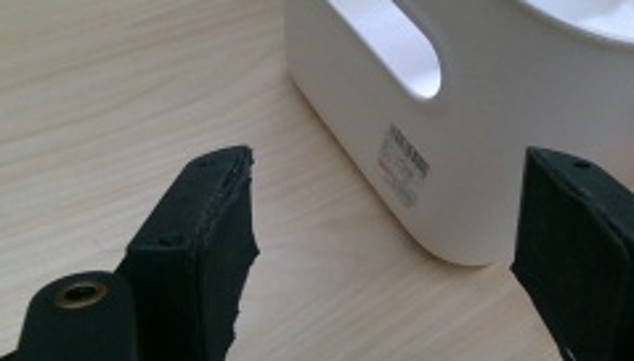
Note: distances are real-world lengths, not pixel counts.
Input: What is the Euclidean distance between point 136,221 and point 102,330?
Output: 20.6 centimeters
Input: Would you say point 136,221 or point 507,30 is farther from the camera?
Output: Point 136,221 is the farther one.
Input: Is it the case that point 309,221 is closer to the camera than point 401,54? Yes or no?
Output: Yes
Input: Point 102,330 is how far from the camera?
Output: 6.5 centimeters from the camera.
